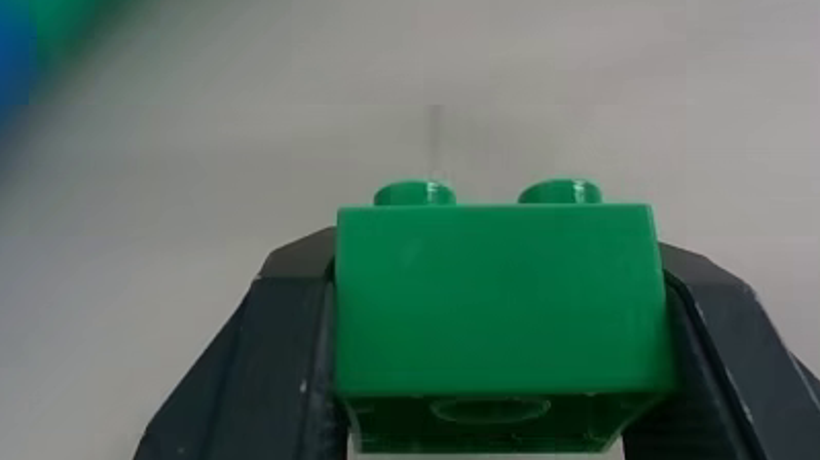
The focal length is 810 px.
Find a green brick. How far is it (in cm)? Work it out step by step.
Pixel: (502, 327)
Edge pixels: (338, 316), (664, 316)
Size in the image = 664 - 338 = 326 px
Actual size ~ 3.1 cm
Depth = focal length * actual size / size in the image = 810 * 3.1 / 326 = 7.7 cm
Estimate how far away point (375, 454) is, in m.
0.090
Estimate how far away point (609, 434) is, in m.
0.085
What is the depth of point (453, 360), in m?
0.075
